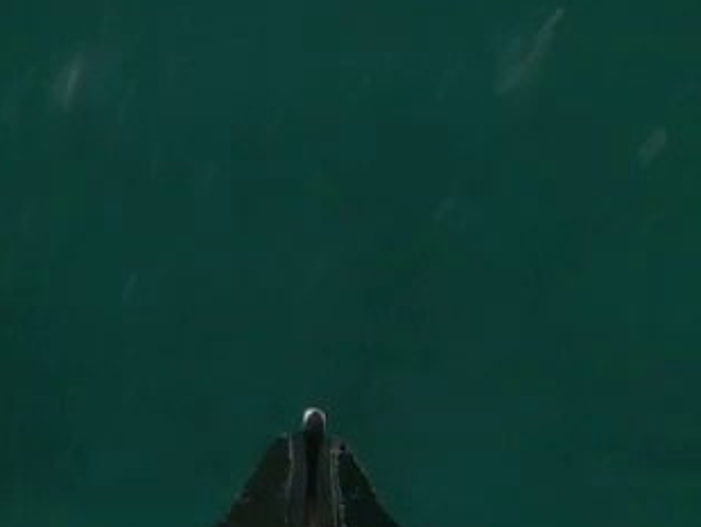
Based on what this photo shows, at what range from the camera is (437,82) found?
0.27 m

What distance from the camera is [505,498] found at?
285 millimetres

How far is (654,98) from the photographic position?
0.26 m

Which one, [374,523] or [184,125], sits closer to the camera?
[374,523]

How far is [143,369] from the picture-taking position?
29.5 cm

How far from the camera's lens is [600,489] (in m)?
0.28

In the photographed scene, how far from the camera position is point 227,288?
11.27 inches

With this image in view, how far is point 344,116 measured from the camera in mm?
273

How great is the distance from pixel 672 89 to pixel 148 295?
0.17m

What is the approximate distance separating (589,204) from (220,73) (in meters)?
0.12

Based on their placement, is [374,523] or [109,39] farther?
[109,39]

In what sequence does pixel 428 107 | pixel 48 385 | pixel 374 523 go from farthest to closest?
1. pixel 48 385
2. pixel 428 107
3. pixel 374 523

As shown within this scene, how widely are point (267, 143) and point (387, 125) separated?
37mm

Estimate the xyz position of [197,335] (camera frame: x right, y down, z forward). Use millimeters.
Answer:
(-50, 24, 290)

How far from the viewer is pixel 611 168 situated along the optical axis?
0.868ft

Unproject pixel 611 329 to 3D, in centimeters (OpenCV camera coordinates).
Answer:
(7.9, 2.0, 27.2)

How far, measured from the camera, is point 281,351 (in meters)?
0.29

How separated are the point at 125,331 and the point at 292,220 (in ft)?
0.22

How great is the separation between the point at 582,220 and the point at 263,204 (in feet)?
0.32

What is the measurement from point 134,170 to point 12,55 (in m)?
0.05

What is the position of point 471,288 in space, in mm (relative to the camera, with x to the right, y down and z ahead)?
(37, 8, 276)

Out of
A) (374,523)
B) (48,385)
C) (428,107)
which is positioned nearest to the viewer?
(374,523)
